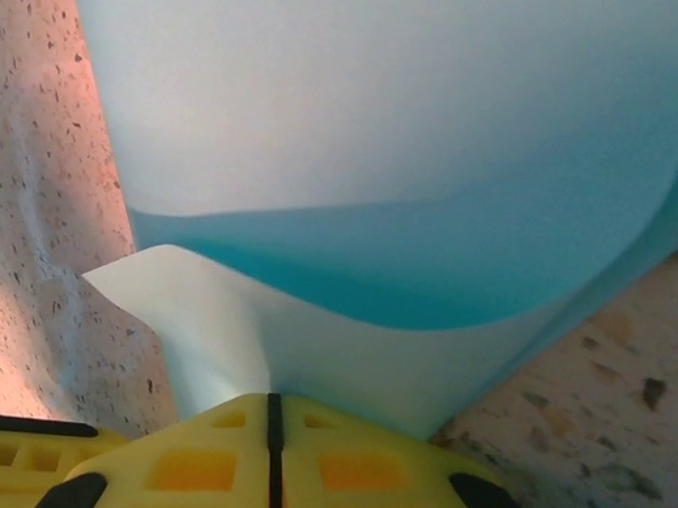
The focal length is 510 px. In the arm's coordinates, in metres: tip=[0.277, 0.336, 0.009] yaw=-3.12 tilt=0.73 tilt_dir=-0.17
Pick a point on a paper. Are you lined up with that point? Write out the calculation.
Paper: pixel (371, 94)
Spot straight below the gripper: (283, 414)
Error right in the image ~ 0.016 m
Error up in the image ~ 0.059 m
Image right, in the arm's axes = (cos(yaw), sin(yaw)) = (cos(-3.12), sin(-3.12)) = (-1.000, -0.022)
Image up, in the arm's axes = (-sin(yaw), cos(yaw)) = (0.022, -1.000)
Move = error right * image right + error up * image up = 0.016 * (-1.000, -0.022) + 0.059 * (0.022, -1.000) = (-0.015, -0.059) m
Target = tip + move = (0.277, 0.336) + (-0.015, -0.059) = (0.262, 0.277) m
Length of the move = sqrt((-0.015)**2 + (-0.059)**2) = 0.061 m
Lined up (within 0.02 m)? 0.061 >= 0.02, so no
